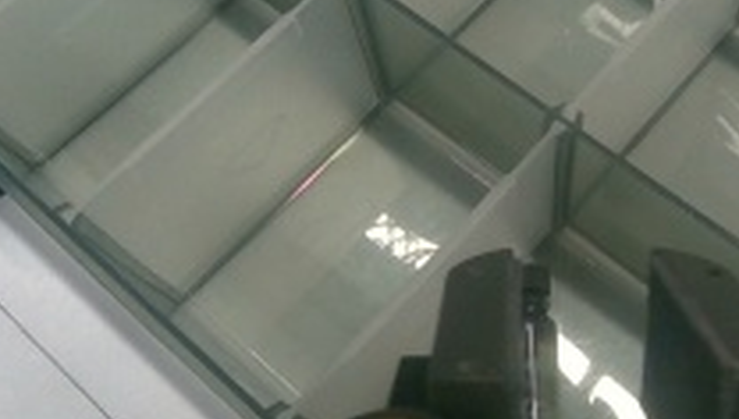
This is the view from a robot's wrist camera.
1. Could you estimate how far point 378,19 is from the camera in millimeters? No need to be exact. Use a full sentence.
In this image, the depth of point 378,19 is roughly 147 millimetres.
2. What's the camera's distance to point 694,76 in millimeters? No need to be exact. Use a full sentence.
From the lens, point 694,76 is about 165 millimetres away.
3. Tell me the distance between point 182,381 and point 694,76. Use millimeters. No need to be exact. Use a full sentence.
Point 694,76 lies at a distance from point 182,381 of about 126 millimetres.
4. How far apart are point 8,229 and point 158,339 in real space, point to point in millimeters? No need to be exact. Use a full sentence.
As the crow flies, point 8,229 to point 158,339 is 45 millimetres.
5. For my depth test, please say which of point 349,26 and point 8,229 is the farther object. Use a full sentence.
Of point 349,26 and point 8,229, the one sitting further away is point 8,229.
6. Estimate how far from the lens point 182,381 is. Use millimeters. No need to be exact. Use a full sentence.
Relative to the camera, point 182,381 sits at a depth of 159 millimetres.
7. Does the gap between the lens and point 332,168 exceed 400 millimetres?
No.
